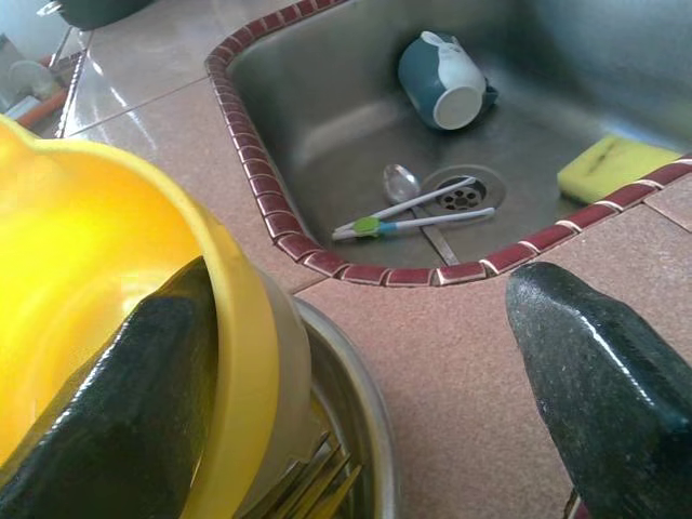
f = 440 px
Depth reading at the spot at (24, 361)?
The camera sees the spot at (24, 361) at a depth of 13.4 centimeters.

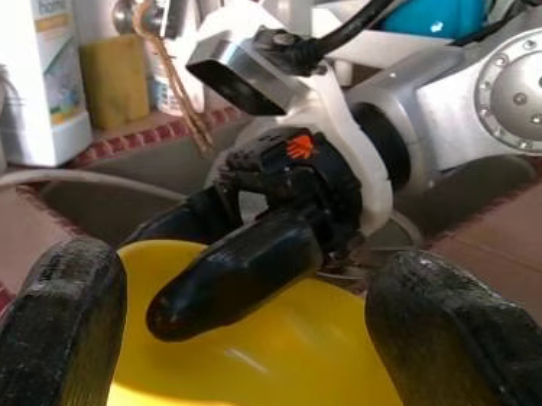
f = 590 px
Depth reading at the spot at (25, 119)?
The camera sees the spot at (25, 119) at a depth of 49.9 centimeters.

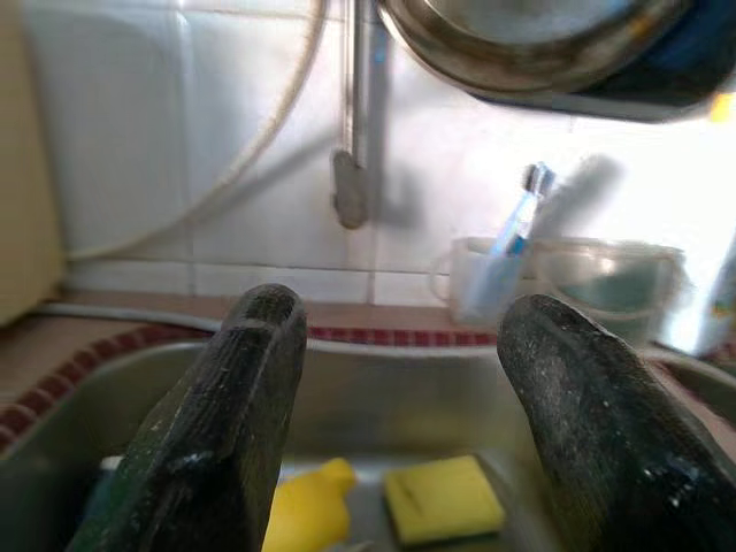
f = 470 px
Depth reading at the spot at (476, 274)?
The camera sees the spot at (476, 274) at a depth of 43.8 centimeters.

